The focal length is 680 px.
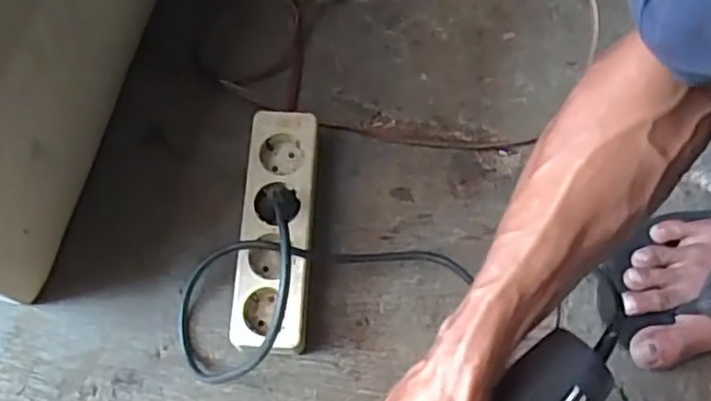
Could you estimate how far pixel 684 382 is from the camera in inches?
21.82

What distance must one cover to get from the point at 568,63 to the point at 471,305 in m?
0.36

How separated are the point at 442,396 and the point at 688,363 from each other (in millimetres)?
289

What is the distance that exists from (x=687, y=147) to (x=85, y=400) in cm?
47.3

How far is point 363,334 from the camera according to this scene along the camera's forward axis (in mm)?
562

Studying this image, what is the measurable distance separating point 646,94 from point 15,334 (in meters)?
0.50

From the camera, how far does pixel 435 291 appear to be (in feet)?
1.89

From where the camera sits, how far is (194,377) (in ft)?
1.79

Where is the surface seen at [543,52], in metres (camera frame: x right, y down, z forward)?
(0.183, -0.144, 0.666)

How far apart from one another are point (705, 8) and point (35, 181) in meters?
0.45

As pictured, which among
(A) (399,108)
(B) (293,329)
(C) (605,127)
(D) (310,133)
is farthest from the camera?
(A) (399,108)

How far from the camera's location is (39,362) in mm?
551

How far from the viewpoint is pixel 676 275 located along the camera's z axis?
1.840 ft

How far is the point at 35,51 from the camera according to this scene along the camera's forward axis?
0.49 meters

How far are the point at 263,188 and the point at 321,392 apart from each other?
170 mm

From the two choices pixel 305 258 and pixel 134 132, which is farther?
pixel 134 132

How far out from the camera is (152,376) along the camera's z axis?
548 mm

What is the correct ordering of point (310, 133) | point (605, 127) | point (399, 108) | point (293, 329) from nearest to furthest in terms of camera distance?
point (605, 127) → point (293, 329) → point (310, 133) → point (399, 108)

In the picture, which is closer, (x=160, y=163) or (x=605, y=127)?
(x=605, y=127)

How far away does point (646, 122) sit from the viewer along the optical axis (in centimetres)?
38.1

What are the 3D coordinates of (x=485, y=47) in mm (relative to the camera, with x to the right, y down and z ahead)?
(126, -148, 662)

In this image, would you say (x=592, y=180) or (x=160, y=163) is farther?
(x=160, y=163)

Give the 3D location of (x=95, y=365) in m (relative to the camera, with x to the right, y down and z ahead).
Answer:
(-0.210, 0.133, 0.551)
